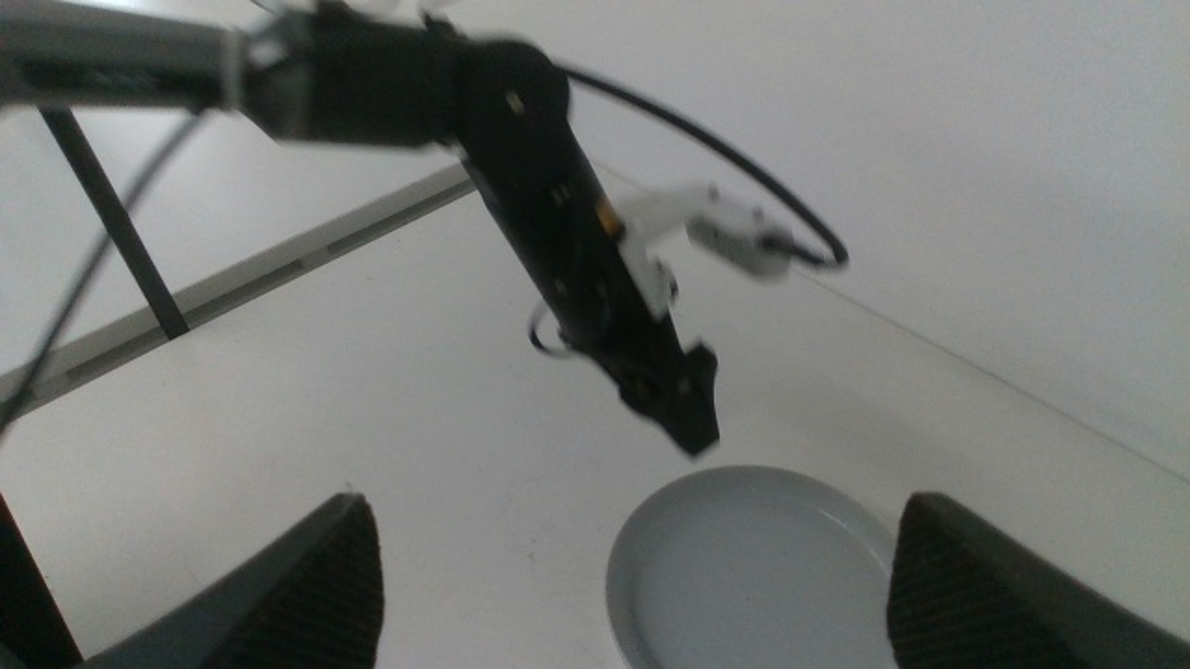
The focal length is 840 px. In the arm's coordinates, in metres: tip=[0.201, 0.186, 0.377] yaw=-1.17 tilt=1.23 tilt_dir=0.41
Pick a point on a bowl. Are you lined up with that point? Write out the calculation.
Bowl: at (753, 565)
Spot straight below the gripper: below the image
Error right in the image ≈ 0.082 m
Error up in the image ≈ 0.242 m
Image right, in the arm's axes = (cos(yaw), sin(yaw)) = (cos(-1.17), sin(-1.17)) = (0.390, -0.921)
Image up, in the arm's axes = (-sin(yaw), cos(yaw)) = (0.921, 0.390)
Move = error right × image right + error up × image up = 0.082 × (0.390, -0.921) + 0.242 × (0.921, 0.390) = (0.255, 0.019) m
Goal = tip + move = (0.201, 0.186) + (0.255, 0.019) = (0.456, 0.205) m
Distance to move = √(0.255² + 0.019²) = 0.256 m
Lined up (within 0.02 m)? 0.256 ≥ 0.02, so no
